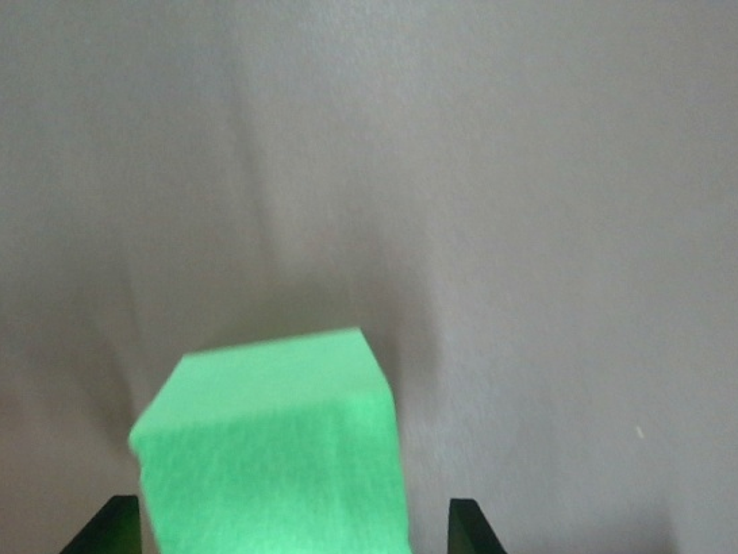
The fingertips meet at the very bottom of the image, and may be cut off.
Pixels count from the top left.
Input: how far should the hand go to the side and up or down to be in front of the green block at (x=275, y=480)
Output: Left 0.0 inches; up 1.3 inches.
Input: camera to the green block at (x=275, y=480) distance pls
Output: 4.6 inches.
